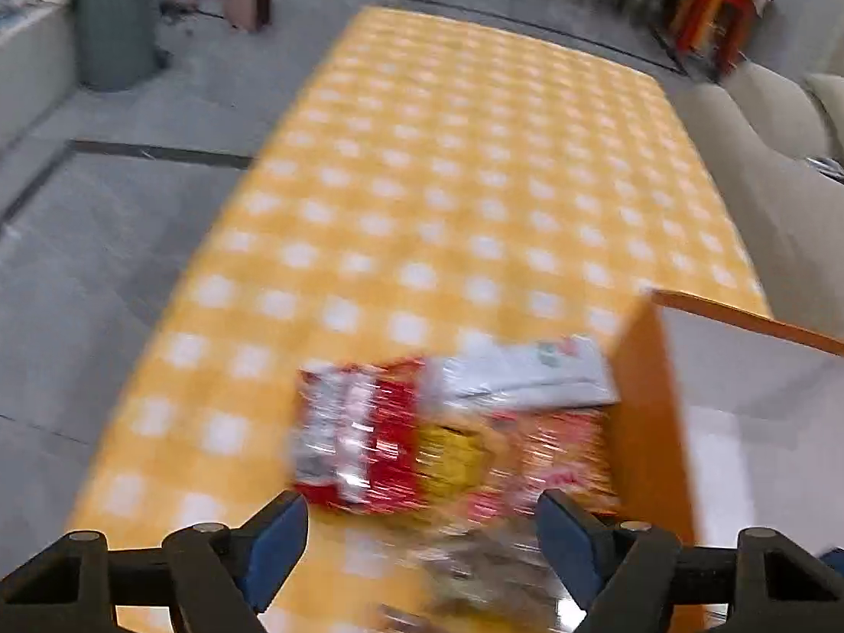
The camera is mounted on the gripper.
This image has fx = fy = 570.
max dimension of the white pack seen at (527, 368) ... 5 inches
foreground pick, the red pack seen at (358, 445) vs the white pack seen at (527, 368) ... the red pack
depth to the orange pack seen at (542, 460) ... 14 inches
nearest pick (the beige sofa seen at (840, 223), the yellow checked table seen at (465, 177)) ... the yellow checked table
